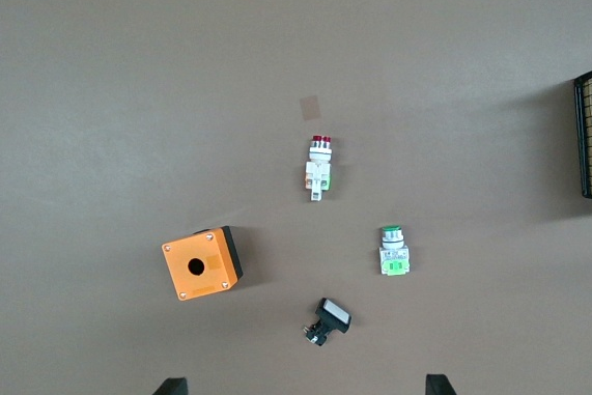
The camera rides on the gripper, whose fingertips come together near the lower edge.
To line the gripper up with the orange box seen at column 201, row 260, it needs to move sixteen centimetres left.
From where the picture was taken, the orange box seen at column 201, row 260 is about fifty centimetres away.
